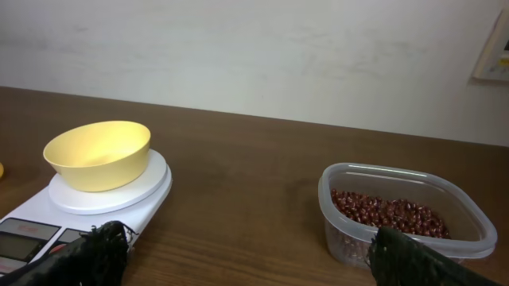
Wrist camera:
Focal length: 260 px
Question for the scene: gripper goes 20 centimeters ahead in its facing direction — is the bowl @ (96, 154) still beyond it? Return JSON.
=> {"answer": true}
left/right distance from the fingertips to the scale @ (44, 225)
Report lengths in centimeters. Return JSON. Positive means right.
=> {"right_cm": -23.0}
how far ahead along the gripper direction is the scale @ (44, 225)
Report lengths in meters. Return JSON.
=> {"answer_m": 0.145}
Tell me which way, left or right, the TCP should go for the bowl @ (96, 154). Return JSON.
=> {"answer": "left"}
